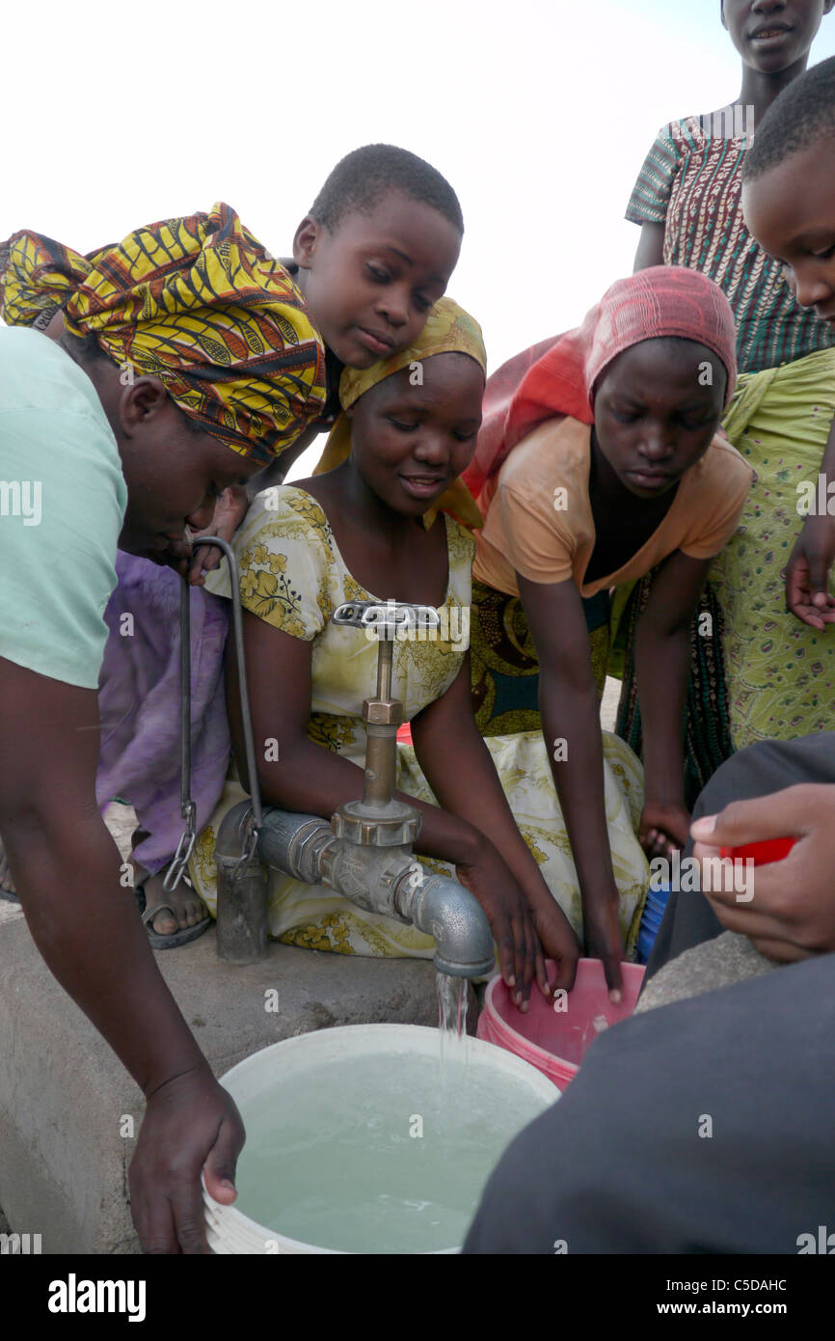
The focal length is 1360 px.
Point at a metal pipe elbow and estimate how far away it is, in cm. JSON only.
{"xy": [449, 924], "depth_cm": 126.4}
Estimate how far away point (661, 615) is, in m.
1.786
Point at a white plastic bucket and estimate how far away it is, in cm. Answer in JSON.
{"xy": [318, 1054], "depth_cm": 126.5}
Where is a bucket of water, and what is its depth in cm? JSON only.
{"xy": [370, 1140], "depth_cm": 125.5}
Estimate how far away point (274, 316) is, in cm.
126.7
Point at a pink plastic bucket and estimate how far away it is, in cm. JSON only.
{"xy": [553, 1025], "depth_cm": 152.3}
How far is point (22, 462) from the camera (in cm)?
103.2
